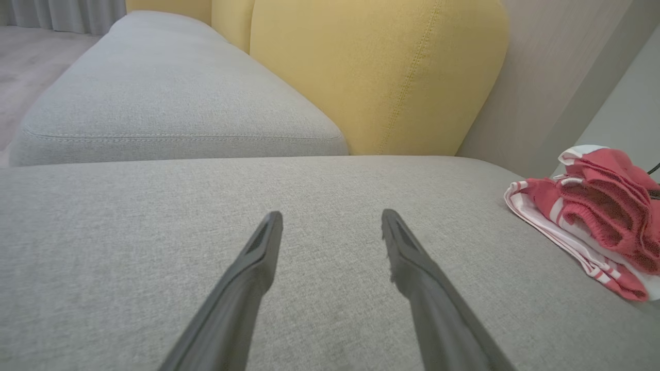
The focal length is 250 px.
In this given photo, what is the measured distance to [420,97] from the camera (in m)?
0.505

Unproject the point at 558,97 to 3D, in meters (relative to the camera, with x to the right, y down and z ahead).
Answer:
(0.489, -0.215, 0.520)

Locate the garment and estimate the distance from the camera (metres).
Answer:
[604, 216], 0.241 metres

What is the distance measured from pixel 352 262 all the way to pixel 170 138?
350 millimetres

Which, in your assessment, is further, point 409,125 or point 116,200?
point 409,125

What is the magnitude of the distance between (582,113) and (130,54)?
41.84 inches

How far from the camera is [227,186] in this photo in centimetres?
22.6

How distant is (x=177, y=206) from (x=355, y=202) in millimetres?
150

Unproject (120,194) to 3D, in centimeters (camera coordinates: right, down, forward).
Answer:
(-16.0, -0.2, 18.8)

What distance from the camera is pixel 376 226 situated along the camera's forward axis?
216 millimetres

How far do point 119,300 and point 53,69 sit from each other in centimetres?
212.4

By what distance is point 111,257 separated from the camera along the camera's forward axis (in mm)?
139

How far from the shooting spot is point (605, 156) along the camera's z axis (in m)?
0.247

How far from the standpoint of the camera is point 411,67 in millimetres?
475

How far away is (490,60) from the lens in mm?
529

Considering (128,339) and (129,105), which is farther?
(129,105)

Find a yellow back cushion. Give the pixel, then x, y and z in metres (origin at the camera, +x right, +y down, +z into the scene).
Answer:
(376, 72), at (0.097, -0.262, 0.526)

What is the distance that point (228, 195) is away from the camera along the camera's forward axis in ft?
0.698
